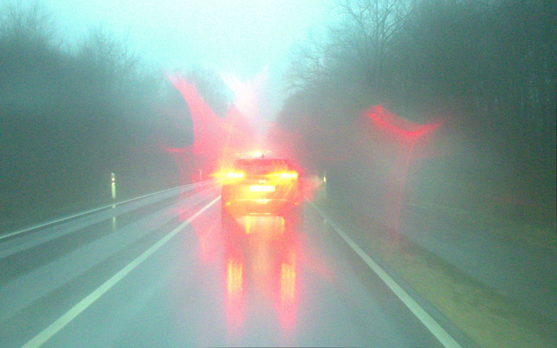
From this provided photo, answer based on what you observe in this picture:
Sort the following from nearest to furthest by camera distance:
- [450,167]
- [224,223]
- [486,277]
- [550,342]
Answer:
[550,342], [486,277], [224,223], [450,167]

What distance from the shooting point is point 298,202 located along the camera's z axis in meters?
19.8

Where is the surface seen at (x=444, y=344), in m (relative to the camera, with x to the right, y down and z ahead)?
(1.40, 1.44, 8.28)

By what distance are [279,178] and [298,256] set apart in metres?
1.60

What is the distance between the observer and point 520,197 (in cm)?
3731

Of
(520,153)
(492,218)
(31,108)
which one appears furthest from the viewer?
(31,108)

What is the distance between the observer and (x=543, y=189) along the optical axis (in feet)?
105

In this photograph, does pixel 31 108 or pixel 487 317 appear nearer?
pixel 487 317

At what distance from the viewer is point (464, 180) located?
44.5m

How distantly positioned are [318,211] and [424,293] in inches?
333

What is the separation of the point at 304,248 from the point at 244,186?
67.9 inches

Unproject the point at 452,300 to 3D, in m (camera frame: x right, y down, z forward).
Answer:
(1.93, 1.42, 10.92)

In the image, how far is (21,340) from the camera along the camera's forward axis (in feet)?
25.2

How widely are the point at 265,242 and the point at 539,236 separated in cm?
611

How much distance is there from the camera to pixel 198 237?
1976cm

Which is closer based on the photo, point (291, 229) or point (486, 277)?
point (486, 277)

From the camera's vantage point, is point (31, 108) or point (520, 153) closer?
point (520, 153)

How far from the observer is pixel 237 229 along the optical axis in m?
19.8

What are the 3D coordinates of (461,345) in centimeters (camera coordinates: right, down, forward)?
(149, 140, 802)

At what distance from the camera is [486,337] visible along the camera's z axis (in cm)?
870

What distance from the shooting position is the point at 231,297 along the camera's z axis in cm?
1962

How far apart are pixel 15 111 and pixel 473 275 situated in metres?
35.3

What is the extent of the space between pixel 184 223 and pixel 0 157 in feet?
91.6
